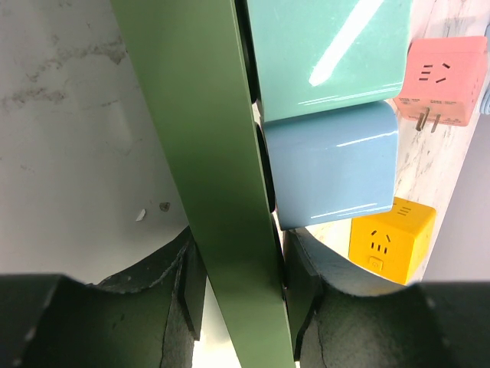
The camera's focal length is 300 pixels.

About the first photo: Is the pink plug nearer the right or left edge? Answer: Right
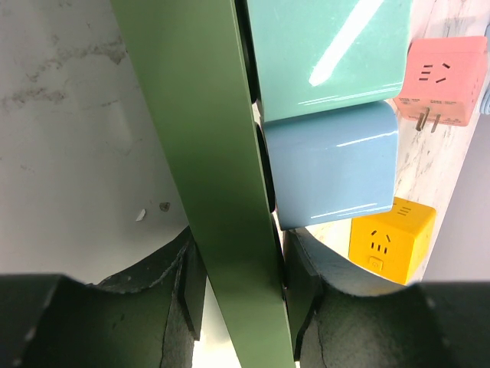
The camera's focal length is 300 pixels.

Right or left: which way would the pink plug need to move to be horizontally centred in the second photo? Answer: Left
